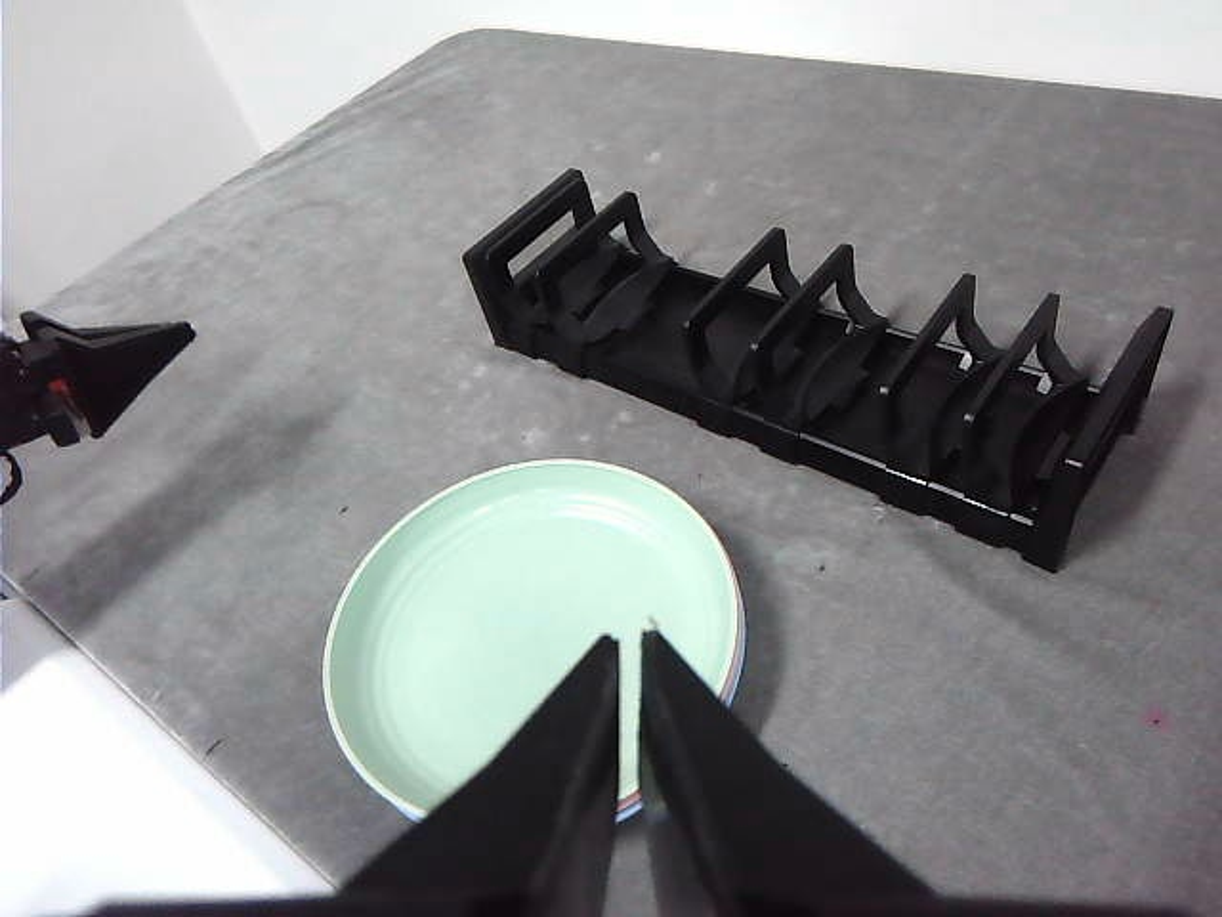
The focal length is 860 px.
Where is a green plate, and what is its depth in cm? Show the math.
Position in the image: (493, 583)
Opposite edges: (327, 640), (743, 636)
Apparent size = √((743 - 327)² + (640 - 636)²) = 416 px
Real size ≈ 20.6 cm
Depth = focal length · real size / apparent size = 860 · 20.6 / 416 = 42.6 cm
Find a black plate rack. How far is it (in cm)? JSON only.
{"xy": [969, 434], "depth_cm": 40.7}
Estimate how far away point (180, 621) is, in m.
0.515
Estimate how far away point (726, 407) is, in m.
0.510
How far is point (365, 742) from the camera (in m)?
0.404
